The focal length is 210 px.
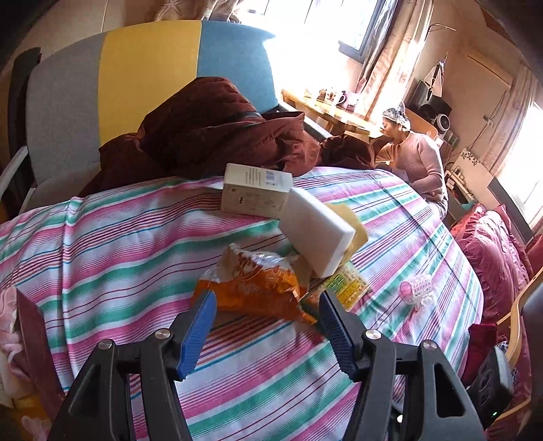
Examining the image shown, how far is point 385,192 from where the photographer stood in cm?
47.7

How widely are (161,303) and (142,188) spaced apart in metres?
0.201

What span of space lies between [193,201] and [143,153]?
0.145m

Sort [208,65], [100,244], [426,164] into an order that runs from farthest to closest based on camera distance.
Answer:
[426,164]
[208,65]
[100,244]

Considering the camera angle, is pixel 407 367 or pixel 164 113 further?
pixel 164 113

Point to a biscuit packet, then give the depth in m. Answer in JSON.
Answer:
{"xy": [345, 288], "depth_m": 0.239}

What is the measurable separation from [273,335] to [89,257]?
0.237 meters

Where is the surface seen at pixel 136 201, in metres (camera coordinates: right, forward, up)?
(-0.192, 0.261, 0.053)

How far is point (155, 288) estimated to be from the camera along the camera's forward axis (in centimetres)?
18.7

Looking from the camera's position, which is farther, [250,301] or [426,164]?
[426,164]

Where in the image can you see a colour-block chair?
(146, 68)

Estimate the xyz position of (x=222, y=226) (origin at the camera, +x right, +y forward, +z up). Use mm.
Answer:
(-59, 275, 14)

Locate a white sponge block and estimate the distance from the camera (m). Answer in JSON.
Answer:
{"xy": [315, 233], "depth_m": 0.212}

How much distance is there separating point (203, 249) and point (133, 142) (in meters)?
0.246

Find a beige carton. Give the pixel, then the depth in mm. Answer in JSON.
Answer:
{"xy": [256, 189], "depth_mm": 265}

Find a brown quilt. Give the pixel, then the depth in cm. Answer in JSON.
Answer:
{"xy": [217, 135], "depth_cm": 26.5}

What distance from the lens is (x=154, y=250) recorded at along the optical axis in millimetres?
222

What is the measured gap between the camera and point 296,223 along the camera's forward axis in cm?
23.8

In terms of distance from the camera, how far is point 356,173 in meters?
0.491

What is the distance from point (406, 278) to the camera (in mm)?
301

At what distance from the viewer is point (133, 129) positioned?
0.576 m

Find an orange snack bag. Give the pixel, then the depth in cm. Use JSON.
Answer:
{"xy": [257, 288], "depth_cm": 18.1}

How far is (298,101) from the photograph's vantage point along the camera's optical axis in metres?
0.935
